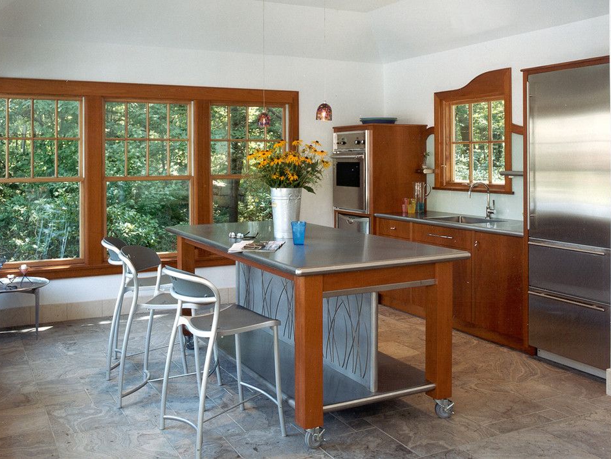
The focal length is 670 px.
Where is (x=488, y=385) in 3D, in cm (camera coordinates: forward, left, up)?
(448, -123, -105)

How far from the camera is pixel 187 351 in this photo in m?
5.40

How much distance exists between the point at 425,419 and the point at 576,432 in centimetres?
82

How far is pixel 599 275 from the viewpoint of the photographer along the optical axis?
439 centimetres

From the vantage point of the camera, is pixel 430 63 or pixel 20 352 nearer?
pixel 20 352

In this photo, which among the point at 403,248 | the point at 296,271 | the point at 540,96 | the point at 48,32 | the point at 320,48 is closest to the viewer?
the point at 296,271

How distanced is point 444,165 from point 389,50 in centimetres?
154

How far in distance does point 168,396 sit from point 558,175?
3.04 m

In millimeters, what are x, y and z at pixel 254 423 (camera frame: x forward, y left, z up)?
(3874, 295, -1123)

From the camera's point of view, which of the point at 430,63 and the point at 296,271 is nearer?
the point at 296,271

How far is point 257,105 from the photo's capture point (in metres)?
7.26

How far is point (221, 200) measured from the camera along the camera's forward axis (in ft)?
23.6

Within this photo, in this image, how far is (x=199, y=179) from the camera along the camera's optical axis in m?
6.98

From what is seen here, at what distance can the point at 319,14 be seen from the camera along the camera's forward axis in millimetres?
6876

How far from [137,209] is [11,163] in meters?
1.26

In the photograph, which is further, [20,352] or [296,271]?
[20,352]

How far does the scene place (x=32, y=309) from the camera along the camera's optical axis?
6.18 metres

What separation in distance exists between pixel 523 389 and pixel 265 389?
1.70 m

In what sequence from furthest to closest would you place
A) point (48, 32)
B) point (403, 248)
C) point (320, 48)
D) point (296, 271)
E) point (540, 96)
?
point (320, 48) → point (48, 32) → point (540, 96) → point (403, 248) → point (296, 271)

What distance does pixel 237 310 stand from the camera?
3.88 metres

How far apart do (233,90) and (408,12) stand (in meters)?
1.95

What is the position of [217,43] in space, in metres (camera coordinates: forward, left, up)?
(6.81, 0.90, 1.90)

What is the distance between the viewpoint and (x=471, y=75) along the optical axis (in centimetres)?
650
